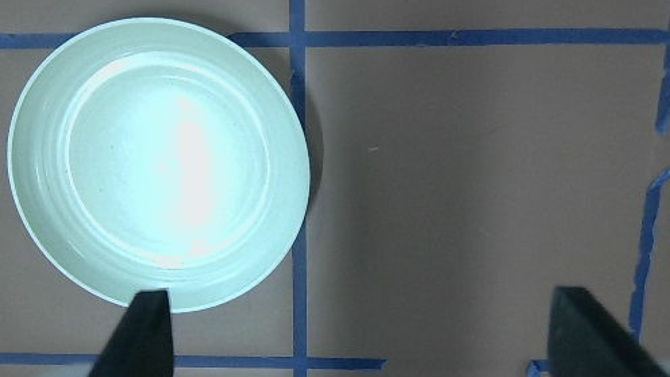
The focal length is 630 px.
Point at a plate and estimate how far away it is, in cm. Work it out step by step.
Location: (160, 154)
Edges: (8, 164), (308, 164)
Size in pixels = 308 - 8 = 300 px
Actual size ≈ 19.6 cm
Distance = focal length * actual size / size in pixels = 630 * 19.6 / 300 = 41.2 cm
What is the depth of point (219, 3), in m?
0.403
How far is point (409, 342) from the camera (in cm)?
45.8
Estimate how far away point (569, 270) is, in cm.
43.8
